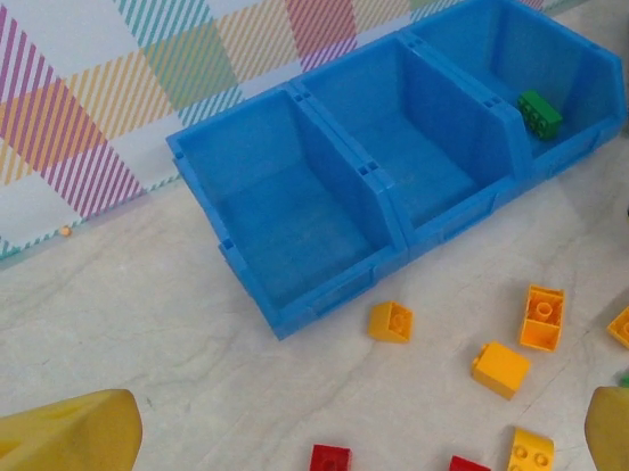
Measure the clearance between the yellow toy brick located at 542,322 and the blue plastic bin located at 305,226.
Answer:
0.118 m
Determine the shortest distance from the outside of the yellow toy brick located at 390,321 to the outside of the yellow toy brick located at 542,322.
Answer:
0.101 m
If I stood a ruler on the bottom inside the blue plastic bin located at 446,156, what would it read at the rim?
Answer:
0.107 m
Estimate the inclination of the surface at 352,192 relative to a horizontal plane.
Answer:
89°
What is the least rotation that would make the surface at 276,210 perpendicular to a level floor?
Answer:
89°
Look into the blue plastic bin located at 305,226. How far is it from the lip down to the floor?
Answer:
0.107 m
